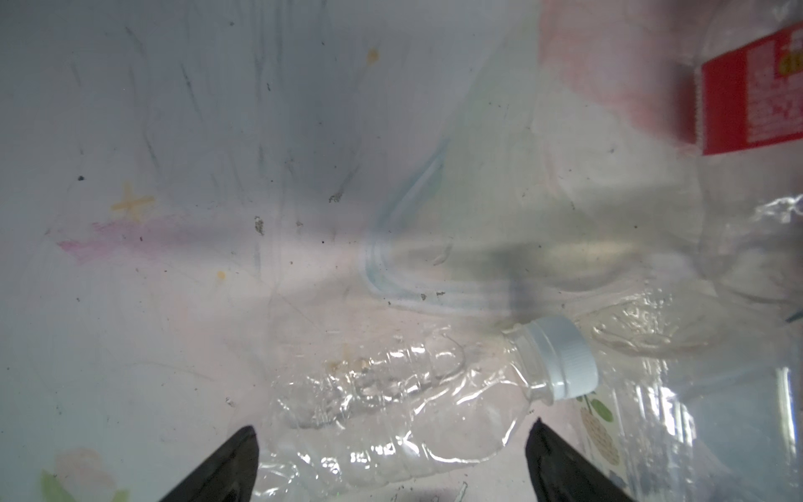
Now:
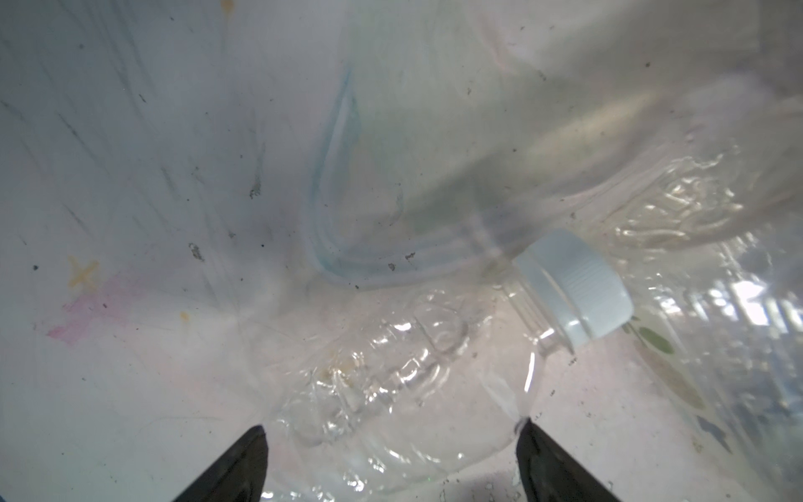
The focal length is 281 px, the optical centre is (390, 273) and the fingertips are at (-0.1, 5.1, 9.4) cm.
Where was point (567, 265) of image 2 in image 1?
[565, 342]
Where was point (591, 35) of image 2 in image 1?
[608, 194]
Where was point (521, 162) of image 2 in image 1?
[541, 256]
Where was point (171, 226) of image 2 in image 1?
[245, 196]
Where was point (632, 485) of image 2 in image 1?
out of view
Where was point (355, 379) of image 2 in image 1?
[359, 379]
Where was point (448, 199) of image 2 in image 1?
[483, 262]
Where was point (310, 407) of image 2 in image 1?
[308, 392]
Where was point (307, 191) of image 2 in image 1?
[379, 215]
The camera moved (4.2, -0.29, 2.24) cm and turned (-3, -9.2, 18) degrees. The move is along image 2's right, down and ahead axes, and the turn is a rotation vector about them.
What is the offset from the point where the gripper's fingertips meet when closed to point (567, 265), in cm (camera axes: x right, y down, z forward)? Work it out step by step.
Match in image 1: (565, 342)
Lens distortion: small
Corrected for the turn = (565, 342) rotated by (3, 9.2, -18) degrees = (646, 263)
Shift in x = 646 - 567 = 79 px
Pixels from centre = 646 - 390 = 256 px
Depth = (focal length * move right - pixels from centre * move ahead) / shift = (281 * 4.2 - 256 * 2.24) / 79 = (1180.2 - 573.44) / 79 = 606.76 / 79 = 7.7 cm
Right of the camera = (x - centre x) * depth / focal length = (567 - 390) * 7.7 / 281 = 4.9 cm
Down from the camera = (y - centre y) * depth / focal length = (265 - 273) * 7.7 / 281 = -0.2 cm
Offset = (right, down, depth) - fingertips = (4.9, -0.2, 7.7) - (-0.1, 5.1, 9.4) = (5.0, -5.3, -1.7) cm
Would closing now pinch that exact spot? no
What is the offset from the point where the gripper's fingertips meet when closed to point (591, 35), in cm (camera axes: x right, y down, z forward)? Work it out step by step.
Match in image 1: (608, 194)
Lens distortion: small
Corrected for the turn = (608, 194) rotated by (3, 9.2, -18) degrees = (651, 82)
Shift in x = 651 - 591 = 60 px
Pixels from centre = 651 - 390 = 261 px
Depth = (focal length * move right - pixels from centre * move ahead) / shift = (281 * 4.2 - 261 * 2.24) / 60 = (1180.2 - 584.64) / 60 = 595.56 / 60 = 9.9 cm
Right of the camera ~ 7.1 cm
Down from the camera ~ -7.9 cm
Offset = (right, down, depth) - fingertips = (7.1, -7.9, 9.9) - (-0.1, 5.1, 9.4) = (7.2, -13.0, 0.5) cm
Would closing now pinch that exact spot? no
